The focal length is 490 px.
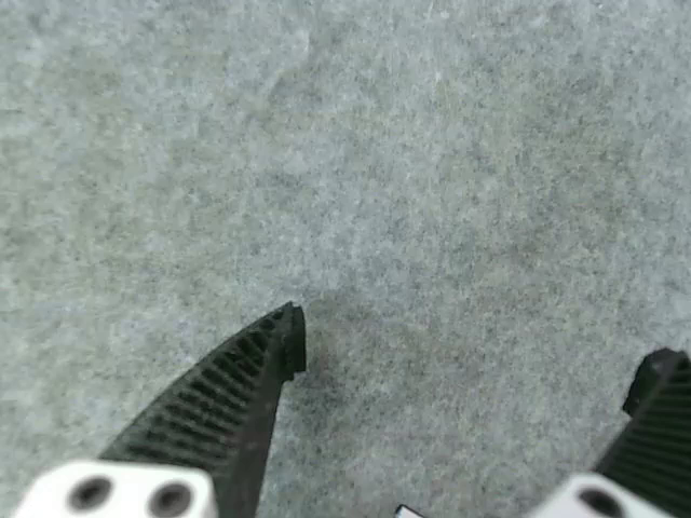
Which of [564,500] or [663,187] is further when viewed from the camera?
[663,187]

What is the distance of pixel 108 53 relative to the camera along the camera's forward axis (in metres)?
0.134

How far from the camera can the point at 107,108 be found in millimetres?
133

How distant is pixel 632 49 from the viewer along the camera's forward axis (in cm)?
15.7

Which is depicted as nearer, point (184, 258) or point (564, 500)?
point (564, 500)

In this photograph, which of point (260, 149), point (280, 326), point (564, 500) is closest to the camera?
point (564, 500)

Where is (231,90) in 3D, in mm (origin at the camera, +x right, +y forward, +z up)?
(-30, 138, 45)

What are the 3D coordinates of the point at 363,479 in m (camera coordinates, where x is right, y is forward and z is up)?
(0.007, 0.137, -0.063)

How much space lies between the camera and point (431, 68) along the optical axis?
14.7cm

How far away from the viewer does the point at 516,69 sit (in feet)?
0.496

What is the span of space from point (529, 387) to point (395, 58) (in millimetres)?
105

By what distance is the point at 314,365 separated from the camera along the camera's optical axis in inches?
5.36

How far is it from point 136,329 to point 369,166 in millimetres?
78

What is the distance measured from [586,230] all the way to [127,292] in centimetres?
13.4

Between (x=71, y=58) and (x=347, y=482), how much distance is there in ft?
0.450

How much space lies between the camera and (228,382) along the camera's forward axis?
0.328 feet

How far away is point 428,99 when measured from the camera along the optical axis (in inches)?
5.77

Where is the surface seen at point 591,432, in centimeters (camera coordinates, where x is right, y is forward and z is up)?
(7.5, 14.7, -5.4)

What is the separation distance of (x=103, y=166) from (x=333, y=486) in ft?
0.349

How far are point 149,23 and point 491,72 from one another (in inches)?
3.95

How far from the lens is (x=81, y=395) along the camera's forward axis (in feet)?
0.415

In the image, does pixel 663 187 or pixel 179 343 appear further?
pixel 663 187

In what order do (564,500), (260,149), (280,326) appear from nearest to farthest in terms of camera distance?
(564,500) → (280,326) → (260,149)
